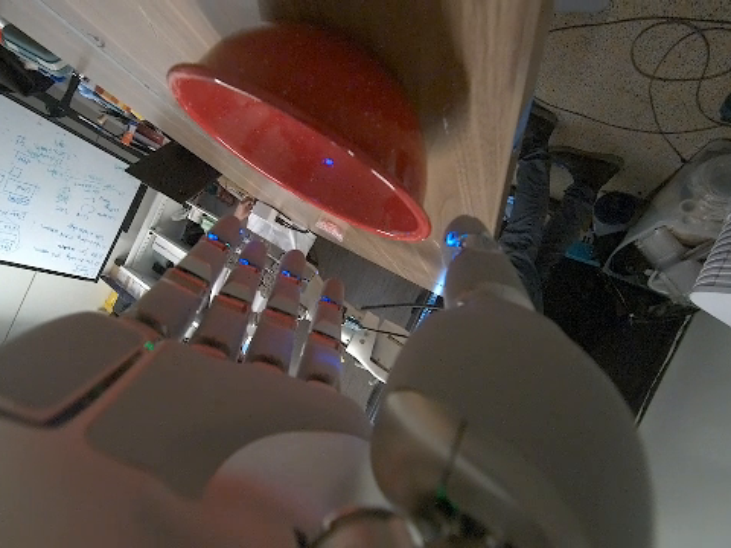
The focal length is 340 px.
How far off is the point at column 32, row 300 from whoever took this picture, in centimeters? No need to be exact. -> around 199 centimeters
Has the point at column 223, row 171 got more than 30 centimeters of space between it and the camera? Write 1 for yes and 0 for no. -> 1
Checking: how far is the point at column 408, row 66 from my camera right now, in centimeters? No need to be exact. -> around 17 centimeters
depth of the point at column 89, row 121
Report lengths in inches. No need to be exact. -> around 68 inches
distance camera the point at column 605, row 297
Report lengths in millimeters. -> around 2046 millimeters
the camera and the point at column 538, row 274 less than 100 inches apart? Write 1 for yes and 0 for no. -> 1
